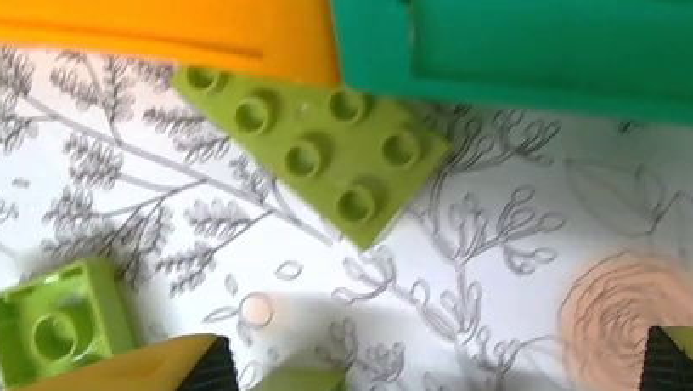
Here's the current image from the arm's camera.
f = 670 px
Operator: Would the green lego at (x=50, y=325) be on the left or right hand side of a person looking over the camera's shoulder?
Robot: left
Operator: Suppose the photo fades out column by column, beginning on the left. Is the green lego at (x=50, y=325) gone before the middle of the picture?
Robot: yes
